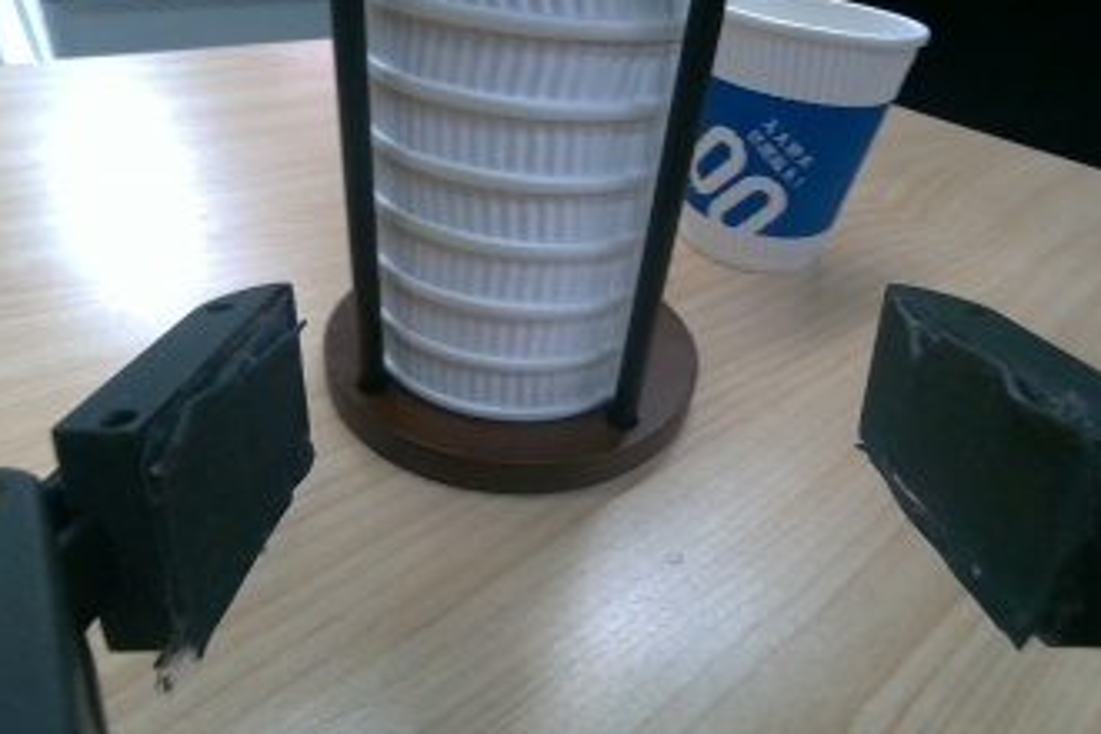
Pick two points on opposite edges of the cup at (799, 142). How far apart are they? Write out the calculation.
Actual size ≈ 10.9 cm
Edges: (772, 270), (831, 0)
Apparent size = √((831 - 772)² + (270 - 0)²) = 276 px
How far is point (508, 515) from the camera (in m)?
0.169
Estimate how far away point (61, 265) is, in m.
0.241
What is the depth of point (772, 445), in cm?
19.8
